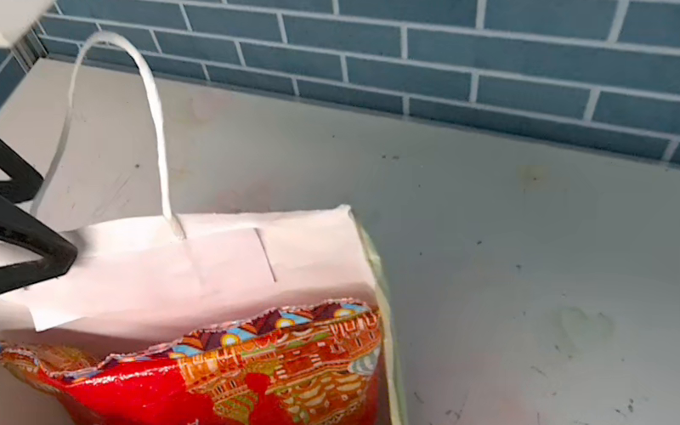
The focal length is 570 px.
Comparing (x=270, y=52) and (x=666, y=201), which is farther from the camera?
(x=270, y=52)

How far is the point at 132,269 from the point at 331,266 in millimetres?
93

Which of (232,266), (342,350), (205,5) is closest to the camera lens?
(232,266)

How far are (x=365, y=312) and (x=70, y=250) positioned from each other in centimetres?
13.8

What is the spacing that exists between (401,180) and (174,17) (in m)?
0.304

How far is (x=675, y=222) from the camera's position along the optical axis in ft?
1.748

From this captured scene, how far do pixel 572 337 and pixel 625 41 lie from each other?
0.208 m

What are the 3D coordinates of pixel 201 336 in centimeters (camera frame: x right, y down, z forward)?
(-6.9, 5.8, 27.6)

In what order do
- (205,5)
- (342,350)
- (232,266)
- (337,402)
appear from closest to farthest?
(232,266) < (342,350) < (337,402) < (205,5)

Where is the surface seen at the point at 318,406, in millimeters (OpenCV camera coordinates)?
(-13, 99, 317)

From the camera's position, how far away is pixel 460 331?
1.622ft

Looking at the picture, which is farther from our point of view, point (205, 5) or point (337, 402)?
point (205, 5)

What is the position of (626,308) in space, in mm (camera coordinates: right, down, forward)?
(198, 69, 496)

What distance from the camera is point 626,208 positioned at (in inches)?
21.38

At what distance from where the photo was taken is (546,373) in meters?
0.472

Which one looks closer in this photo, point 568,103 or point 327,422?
point 327,422

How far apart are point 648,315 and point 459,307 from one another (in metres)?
0.122

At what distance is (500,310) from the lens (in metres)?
0.502

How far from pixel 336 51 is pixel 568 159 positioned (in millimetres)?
224

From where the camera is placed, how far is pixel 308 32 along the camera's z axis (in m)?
0.602

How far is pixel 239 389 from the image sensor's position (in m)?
0.295

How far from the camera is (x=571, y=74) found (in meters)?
0.553

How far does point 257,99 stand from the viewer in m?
0.669
